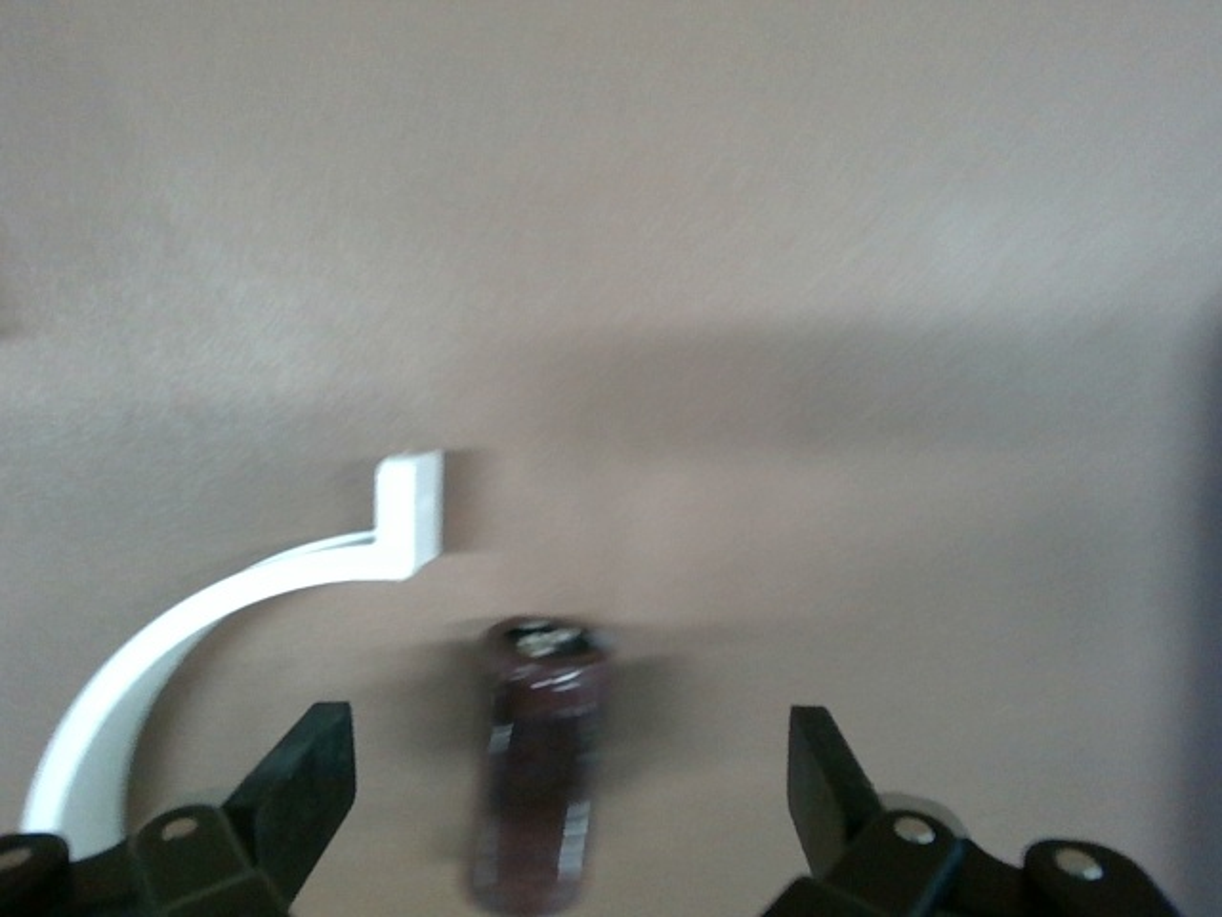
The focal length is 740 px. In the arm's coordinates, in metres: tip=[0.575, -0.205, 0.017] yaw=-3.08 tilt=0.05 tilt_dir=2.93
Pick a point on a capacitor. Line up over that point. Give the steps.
Capacitor: pixel (543, 767)
Going straight down, the gripper lands at: (570, 746)
Offset right in the image: about -0.005 m
Offset up in the image: about -0.002 m
Image right, in the arm's axes = (cos(yaw), sin(yaw)) = (cos(-3.08), sin(-3.08)) = (-0.998, -0.062)
Image up, in the arm's axes = (-sin(yaw), cos(yaw)) = (0.062, -0.998)
Move = offset right * image right + offset up * image up = -0.005 * (-0.998, -0.062) + (-0.002) * (0.062, -0.998) = (0.005, 0.002) m
New position = tip + move = (0.575, -0.205) + (0.005, 0.002) = (0.580, -0.203) m
Length of the move = sqrt(0.005^2 + 0.002^2) = 0.005 m
Already lined up (within 0.02 m)? 0.005 < 0.02, so yes
